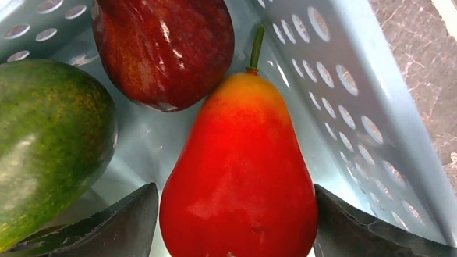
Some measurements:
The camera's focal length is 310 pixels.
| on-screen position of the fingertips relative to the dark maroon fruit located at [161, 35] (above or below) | below |
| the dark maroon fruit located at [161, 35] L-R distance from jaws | left: 0.020 m |
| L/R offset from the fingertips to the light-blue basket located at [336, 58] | right: 0.027 m |
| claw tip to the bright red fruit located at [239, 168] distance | 0.048 m |
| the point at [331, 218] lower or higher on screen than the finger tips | lower |
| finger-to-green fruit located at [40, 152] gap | 0.082 m |
